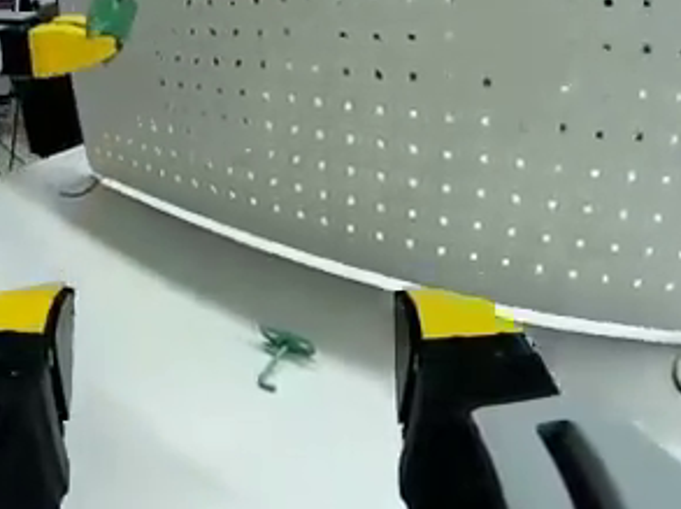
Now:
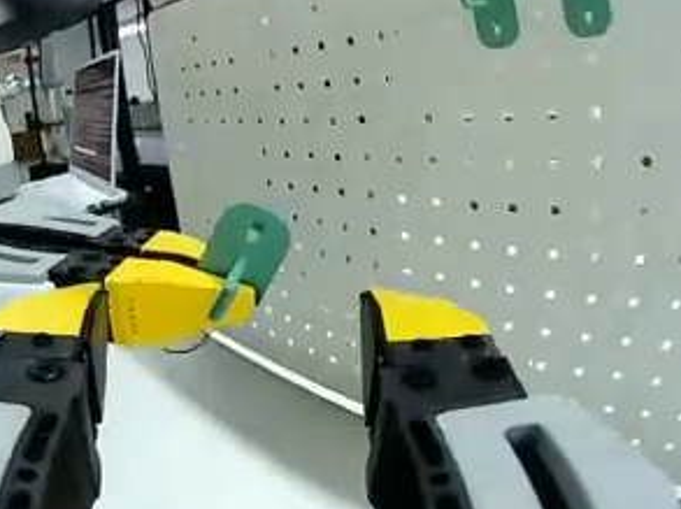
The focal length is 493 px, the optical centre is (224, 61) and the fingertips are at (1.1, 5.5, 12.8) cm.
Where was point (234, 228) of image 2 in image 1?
[104, 1]
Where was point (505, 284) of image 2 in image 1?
[376, 140]
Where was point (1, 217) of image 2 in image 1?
out of view
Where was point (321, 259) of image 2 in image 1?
[203, 117]
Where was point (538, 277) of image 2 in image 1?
[402, 134]
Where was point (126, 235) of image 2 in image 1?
[40, 17]
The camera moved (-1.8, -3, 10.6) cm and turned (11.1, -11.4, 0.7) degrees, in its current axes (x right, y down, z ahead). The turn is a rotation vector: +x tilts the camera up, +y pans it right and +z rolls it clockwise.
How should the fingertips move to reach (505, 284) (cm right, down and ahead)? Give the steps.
In image 1: (376, 140)
Lens distortion: too large to triangulate
Depth ≈ 23.0 cm
Right of the camera ≈ 16.2 cm
Down from the camera ≈ 12.9 cm
Offset = (right, down, depth) - fingertips = (16.2, 12.9, 23.0) - (1.1, 5.5, 12.8) = (15.1, 7.4, 10.2) cm
Is that point where the fingertips would close? no
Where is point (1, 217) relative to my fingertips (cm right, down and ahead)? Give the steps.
In image 1: out of view, so can't triangulate
Depth ≈ 19.5 cm
Right of the camera ≈ -9.9 cm
Down from the camera ≈ 6.9 cm
Offset = (right, down, depth) - fingertips = (-9.9, 6.9, 19.5) - (1.1, 5.5, 12.8) = (-11.0, 1.4, 6.7) cm
Is that point where the fingertips would close? no
